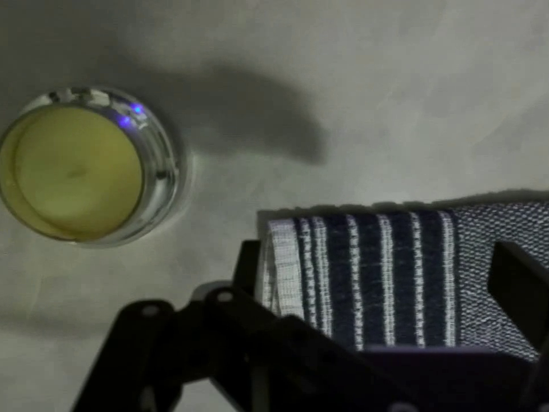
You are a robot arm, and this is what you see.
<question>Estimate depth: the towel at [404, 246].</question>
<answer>Its depth is about 24.2 cm.</answer>
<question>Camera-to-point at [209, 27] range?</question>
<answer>23.1 cm.</answer>
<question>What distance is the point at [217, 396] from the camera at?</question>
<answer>27.0 cm or so.</answer>
